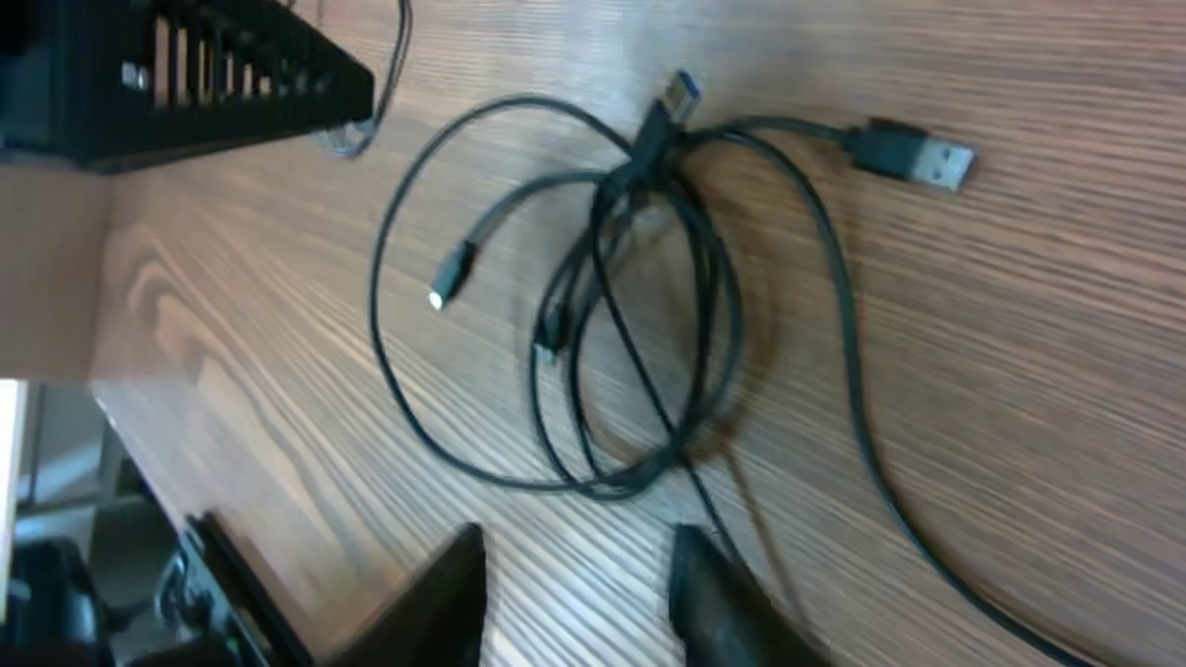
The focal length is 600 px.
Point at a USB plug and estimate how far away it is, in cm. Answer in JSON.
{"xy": [912, 152], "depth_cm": 17.7}
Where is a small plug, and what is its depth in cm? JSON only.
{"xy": [441, 295], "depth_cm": 31.1}
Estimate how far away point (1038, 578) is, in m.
0.160
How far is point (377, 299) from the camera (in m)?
0.353
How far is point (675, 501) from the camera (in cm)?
22.9
